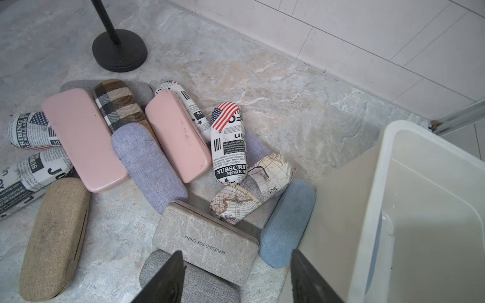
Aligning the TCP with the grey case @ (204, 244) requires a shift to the left.
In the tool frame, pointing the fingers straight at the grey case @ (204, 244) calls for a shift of 0.048 meters to the left and 0.139 meters down.
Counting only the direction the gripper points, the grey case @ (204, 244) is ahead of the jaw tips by 0.120 meters.
